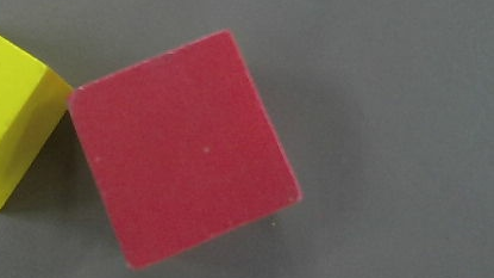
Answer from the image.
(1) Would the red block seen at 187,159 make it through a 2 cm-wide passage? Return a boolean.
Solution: false
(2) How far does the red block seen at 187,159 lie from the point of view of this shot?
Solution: About 0.145 m from the camera.
